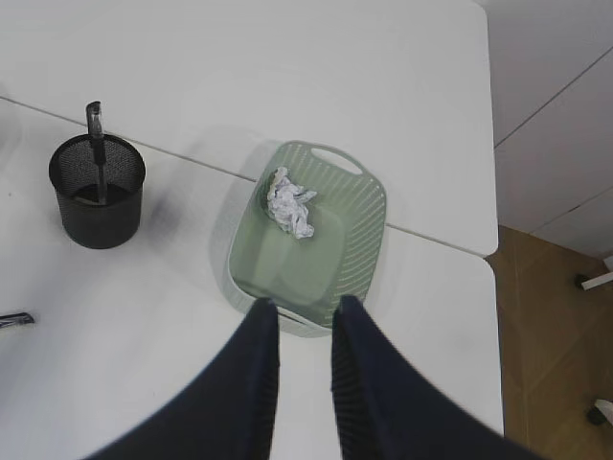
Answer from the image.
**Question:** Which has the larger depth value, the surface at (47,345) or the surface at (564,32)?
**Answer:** surface at (564,32)

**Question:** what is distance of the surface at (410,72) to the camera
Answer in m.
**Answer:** 0.816

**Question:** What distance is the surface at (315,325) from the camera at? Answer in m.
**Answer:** 0.457

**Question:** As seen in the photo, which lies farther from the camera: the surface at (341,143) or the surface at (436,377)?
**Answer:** surface at (341,143)

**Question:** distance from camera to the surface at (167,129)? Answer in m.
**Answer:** 0.614

